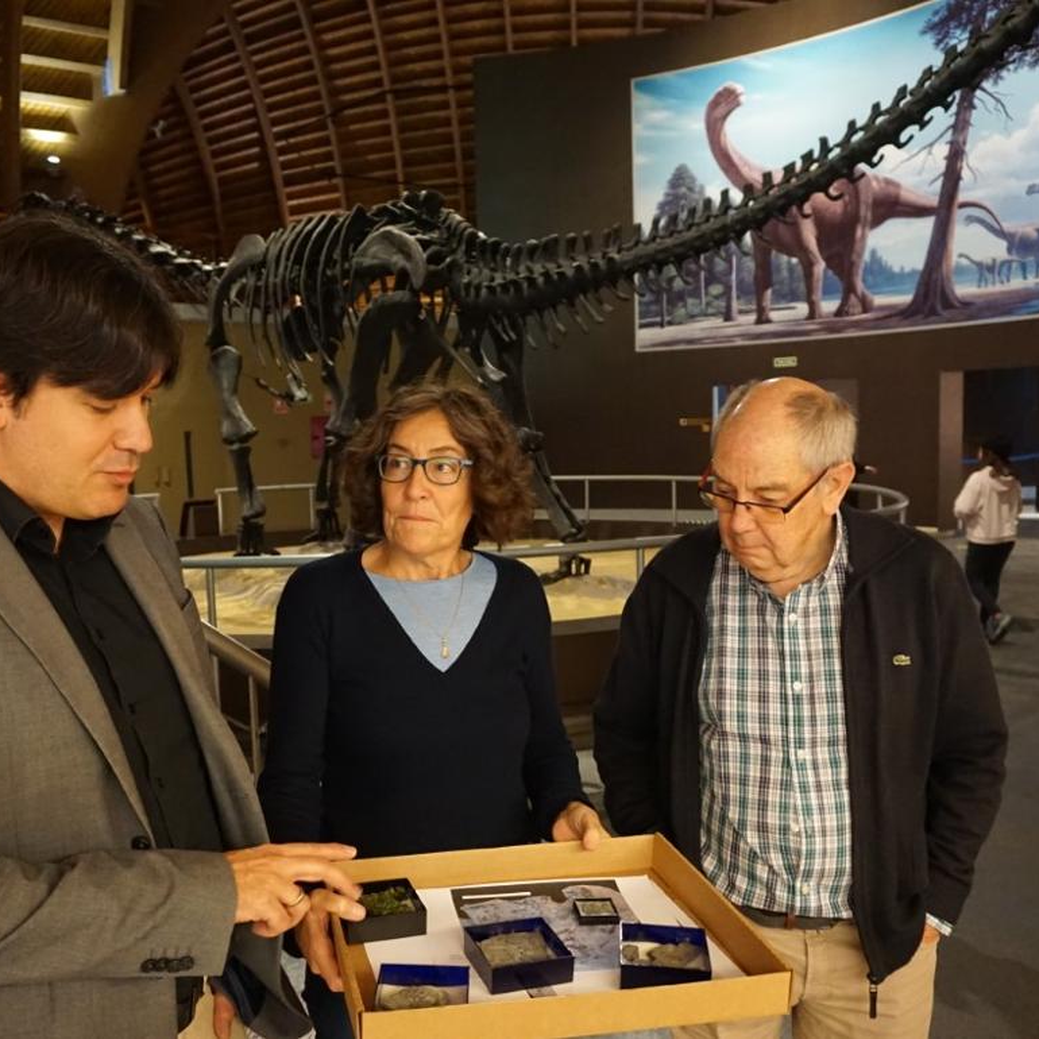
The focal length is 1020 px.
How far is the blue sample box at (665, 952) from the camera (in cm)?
114.6
